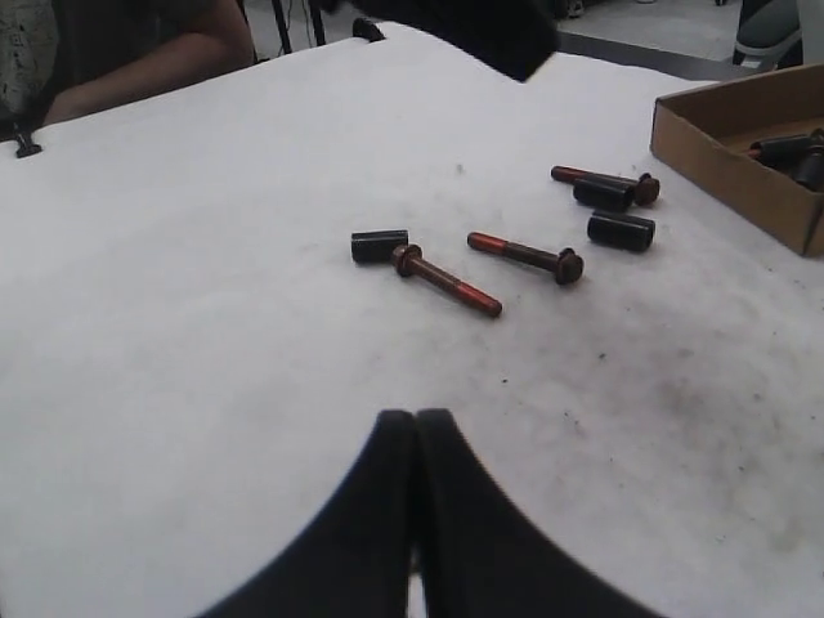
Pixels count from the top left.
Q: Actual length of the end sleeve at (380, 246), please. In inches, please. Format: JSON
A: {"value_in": 1.3}
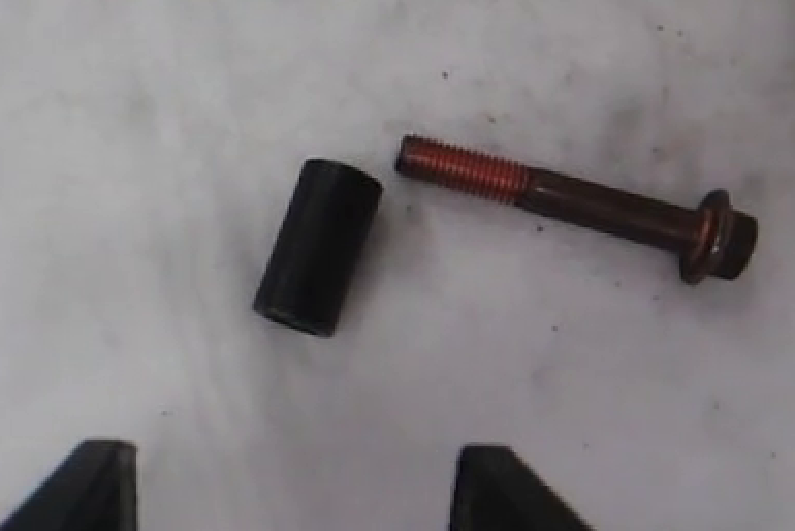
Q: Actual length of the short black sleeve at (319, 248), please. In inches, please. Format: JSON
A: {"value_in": 1.4}
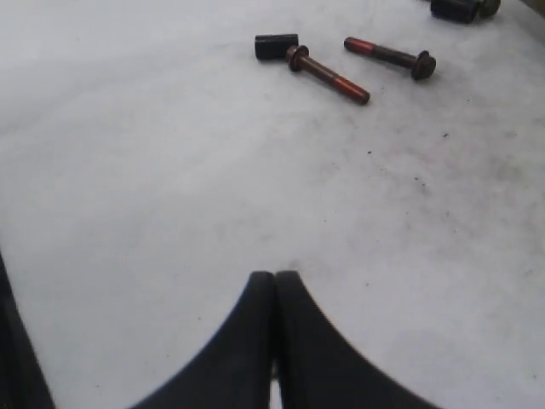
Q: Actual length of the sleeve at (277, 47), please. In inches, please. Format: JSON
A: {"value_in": 1.1}
